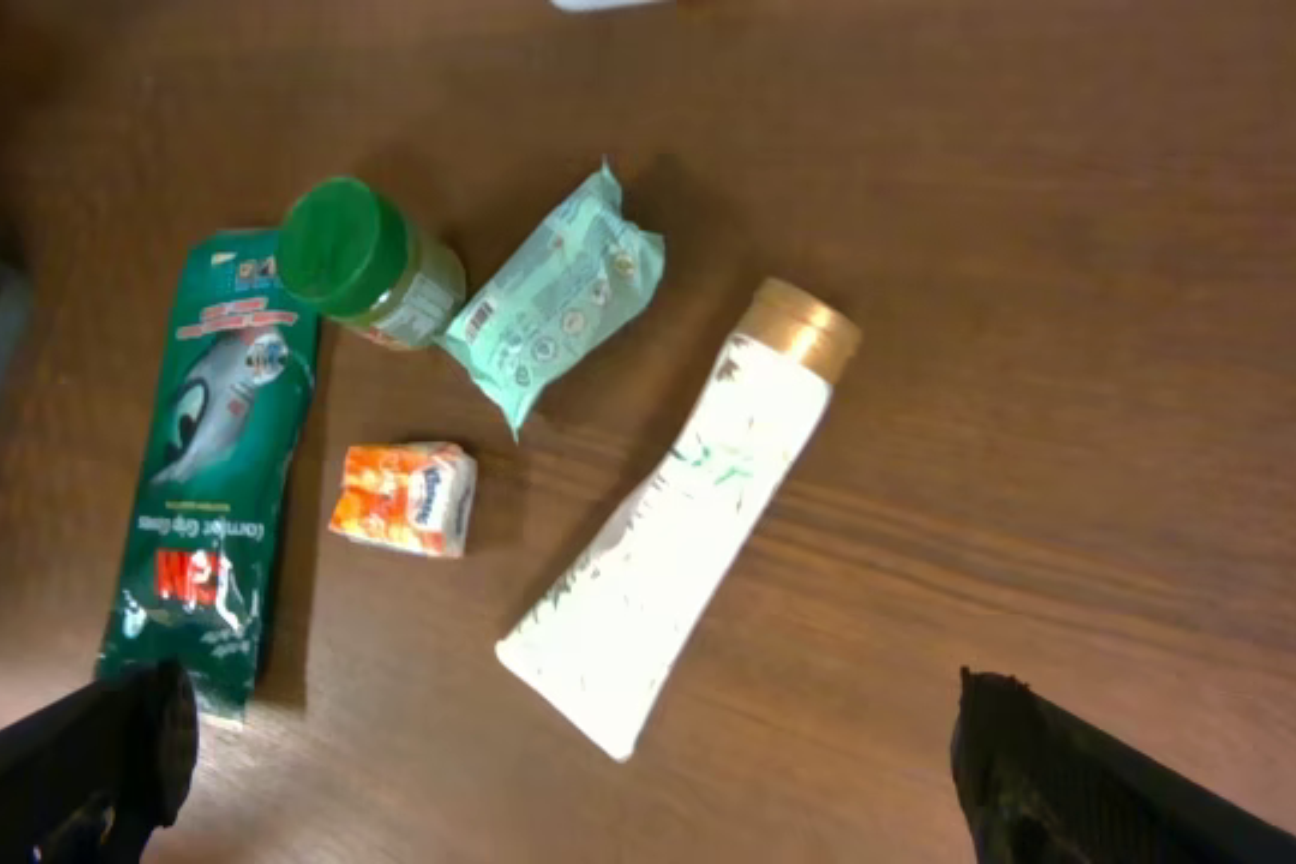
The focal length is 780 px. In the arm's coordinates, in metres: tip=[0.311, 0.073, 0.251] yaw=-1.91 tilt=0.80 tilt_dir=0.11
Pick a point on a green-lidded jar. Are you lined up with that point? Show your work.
Green-lidded jar: pixel (366, 267)
Spot straight below the gripper: (808, 669)
Offset right in the image ≈ -0.180 m
Offset up in the image ≈ 0.182 m
Image right, in the arm's axes = (cos(yaw), sin(yaw)) = (cos(-1.91), sin(-1.91)) = (-0.333, -0.943)
Image up, in the arm's axes = (-sin(yaw), cos(yaw)) = (0.943, -0.333)
Move = offset right * image right + offset up * image up = -0.180 * (-0.333, -0.943) + 0.182 * (0.943, -0.333) = (0.232, 0.109) m
New position = tip + move = (0.311, 0.073) + (0.232, 0.109) = (0.543, 0.182) m
Distance to move = sqrt(0.232^2 + 0.109^2) = 0.256 m
Lined up (within 0.02 m)? 0.256 >= 0.02, so no
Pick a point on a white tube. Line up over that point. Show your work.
White tube: pixel (591, 649)
Spot straight below the gripper: (808, 669)
Offset right in the image ≈ -0.089 m
Offset up in the image ≈ 0.008 m
Image right, in the arm's axes = (cos(yaw), sin(yaw)) = (cos(-1.91), sin(-1.91)) = (-0.333, -0.943)
Image up, in the arm's axes = (-sin(yaw), cos(yaw)) = (0.943, -0.333)
Move = offset right * image right + offset up * image up = -0.089 * (-0.333, -0.943) + 0.008 * (0.943, -0.333) = (0.037, 0.081) m
New position = tip + move = (0.311, 0.073) + (0.037, 0.081) = (0.348, 0.154) m
Distance to move = sqrt(0.037^2 + 0.081^2) = 0.089 m
Lined up before the move (within 0.02 m)? 0.089 >= 0.02, so no
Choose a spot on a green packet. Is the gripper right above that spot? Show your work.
Green packet: pixel (574, 284)
Spot straight below the gripper: (808, 669)
Offset right in the image ≈ -0.092 m
Offset up in the image ≈ 0.179 m
Image right, in the arm's axes = (cos(yaw), sin(yaw)) = (cos(-1.91), sin(-1.91)) = (-0.333, -0.943)
Image up, in the arm's axes = (-sin(yaw), cos(yaw)) = (0.943, -0.333)
Move = offset right * image right + offset up * image up = -0.092 * (-0.333, -0.943) + 0.179 * (0.943, -0.333) = (0.199, 0.027) m
New position = tip + move = (0.311, 0.073) + (0.199, 0.027) = (0.510, 0.100) m
Distance to move = sqrt(0.199^2 + 0.027^2) = 0.201 m
Lined up (within 0.02 m)? 0.201 >= 0.02, so no
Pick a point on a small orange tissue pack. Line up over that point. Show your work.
Small orange tissue pack: pixel (409, 481)
Spot straight below the gripper: (808, 669)
Offset right in the image ≈ -0.188 m
Offset up in the image ≈ 0.091 m
Image right, in the arm's axes = (cos(yaw), sin(yaw)) = (cos(-1.91), sin(-1.91)) = (-0.333, -0.943)
Image up, in the arm's axes = (-sin(yaw), cos(yaw)) = (0.943, -0.333)
Move = offset right * image right + offset up * image up = -0.188 * (-0.333, -0.943) + 0.091 * (0.943, -0.333) = (0.148, 0.147) m
New position = tip + move = (0.311, 0.073) + (0.148, 0.147) = (0.459, 0.220) m
Distance to move = sqrt(0.148^2 + 0.147^2) = 0.209 m
Lined up before the move (within 0.02 m)? 0.209 >= 0.02, so no
